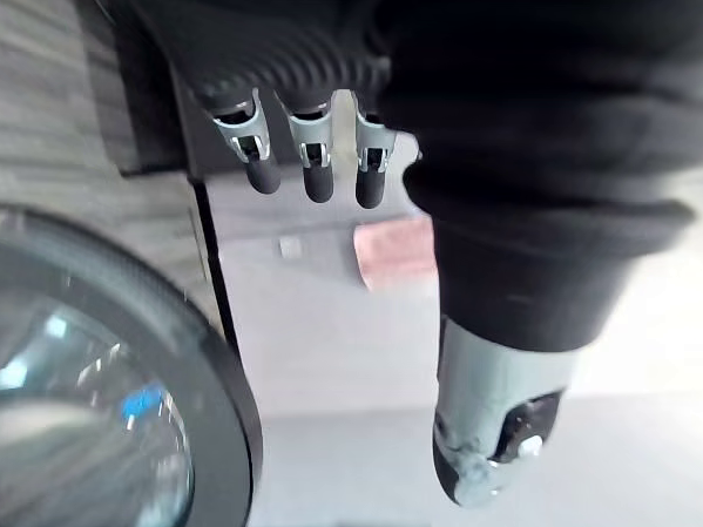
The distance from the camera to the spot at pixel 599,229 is 52 mm.
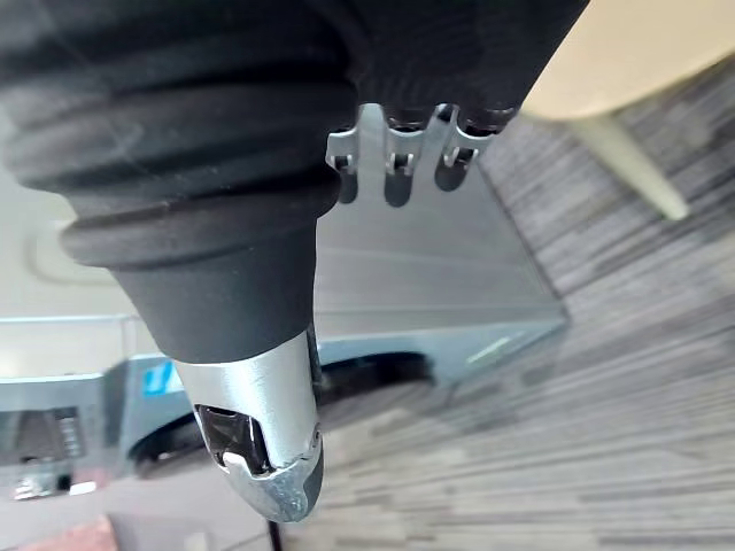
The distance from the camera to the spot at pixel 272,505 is 83 mm.
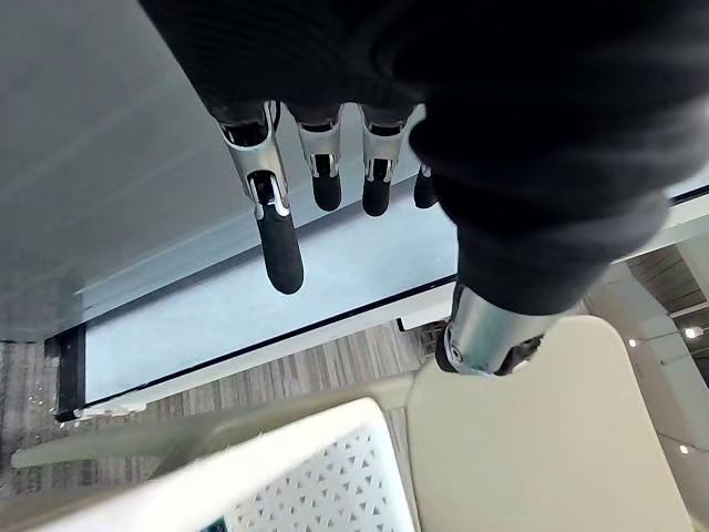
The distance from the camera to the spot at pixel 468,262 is 68 mm.
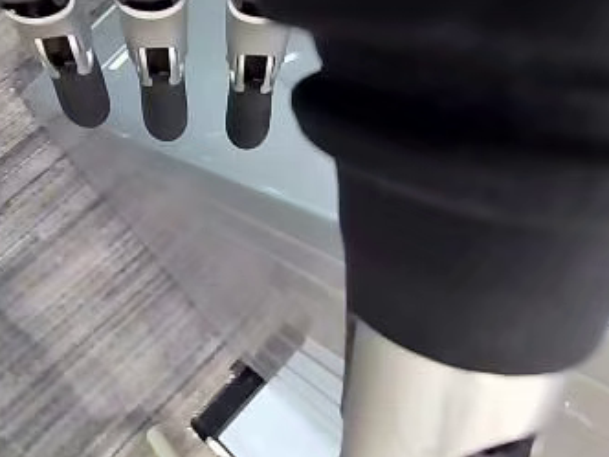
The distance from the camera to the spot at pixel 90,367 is 627 mm.
